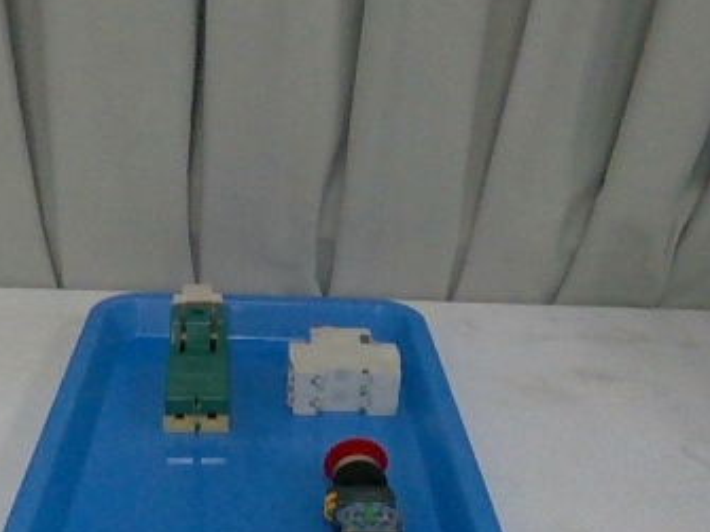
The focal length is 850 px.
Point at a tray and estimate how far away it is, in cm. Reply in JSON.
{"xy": [176, 507], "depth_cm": 50.8}
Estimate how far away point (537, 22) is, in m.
0.61
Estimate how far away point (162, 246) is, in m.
0.72
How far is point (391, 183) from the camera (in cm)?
68.1
